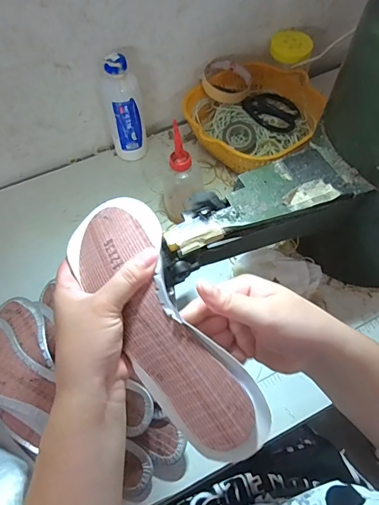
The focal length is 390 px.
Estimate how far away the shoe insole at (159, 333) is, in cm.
32.1
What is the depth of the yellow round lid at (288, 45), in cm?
67.8
